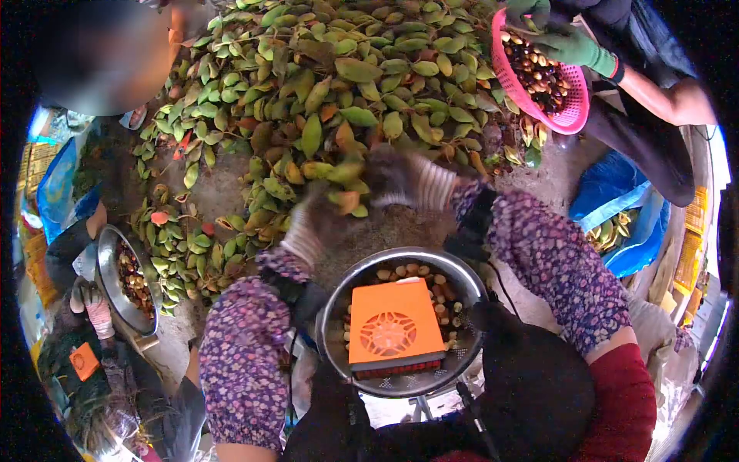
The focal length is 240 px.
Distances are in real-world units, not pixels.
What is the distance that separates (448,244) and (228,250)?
49.5 cm

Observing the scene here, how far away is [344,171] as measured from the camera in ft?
1.17

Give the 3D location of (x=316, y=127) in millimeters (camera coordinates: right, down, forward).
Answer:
(-100, -190, 352)

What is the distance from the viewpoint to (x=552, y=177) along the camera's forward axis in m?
0.49

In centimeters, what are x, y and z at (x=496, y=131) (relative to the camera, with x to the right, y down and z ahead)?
(26.7, -24.6, 43.3)

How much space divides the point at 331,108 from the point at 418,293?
1.054 ft

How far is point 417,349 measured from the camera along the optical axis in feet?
0.62

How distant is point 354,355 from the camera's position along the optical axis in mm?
196

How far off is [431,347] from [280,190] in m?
0.35

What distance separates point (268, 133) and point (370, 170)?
0.708 ft

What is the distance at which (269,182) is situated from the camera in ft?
1.29

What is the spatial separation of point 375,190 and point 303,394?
0.44 m

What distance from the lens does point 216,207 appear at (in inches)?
17.67

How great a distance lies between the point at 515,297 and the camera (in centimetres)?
58.1

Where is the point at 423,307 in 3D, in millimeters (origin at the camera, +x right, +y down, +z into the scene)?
(48, 66, 231)

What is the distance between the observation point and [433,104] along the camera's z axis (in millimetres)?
396

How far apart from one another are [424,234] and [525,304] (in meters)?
0.42

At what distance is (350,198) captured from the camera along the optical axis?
1.178 feet
